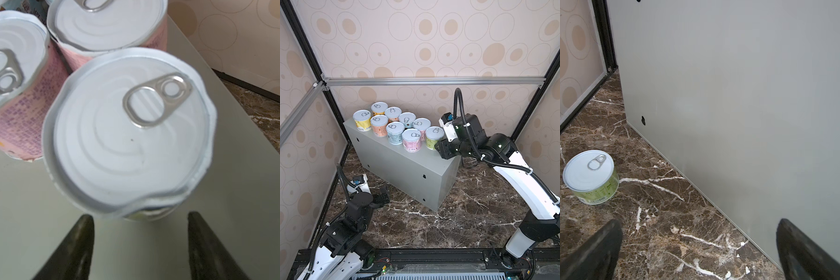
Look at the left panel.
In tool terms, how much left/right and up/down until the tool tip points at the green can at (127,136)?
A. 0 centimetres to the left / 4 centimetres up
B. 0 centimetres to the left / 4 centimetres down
A
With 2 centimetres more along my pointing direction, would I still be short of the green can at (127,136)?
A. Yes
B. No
B
